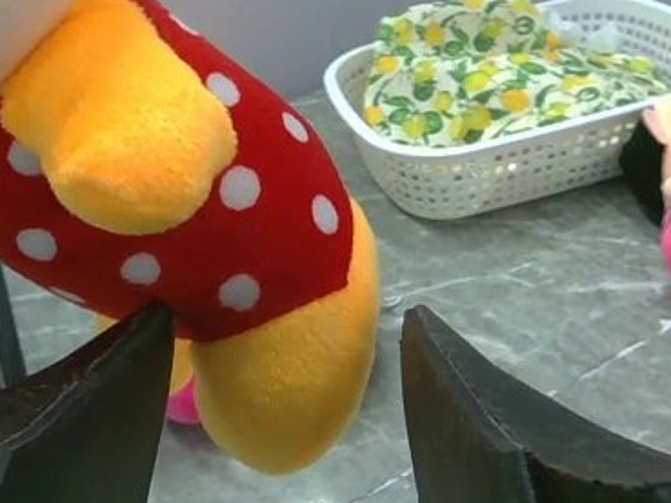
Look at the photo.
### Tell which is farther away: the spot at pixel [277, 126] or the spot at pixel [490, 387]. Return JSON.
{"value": "spot at pixel [277, 126]"}

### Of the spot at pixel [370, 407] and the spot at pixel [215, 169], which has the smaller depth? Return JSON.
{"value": "spot at pixel [215, 169]"}

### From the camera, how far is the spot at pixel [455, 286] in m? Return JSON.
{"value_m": 0.56}

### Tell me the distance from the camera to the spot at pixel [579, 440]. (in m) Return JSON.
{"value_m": 0.08}

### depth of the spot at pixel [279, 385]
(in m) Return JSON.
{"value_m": 0.15}

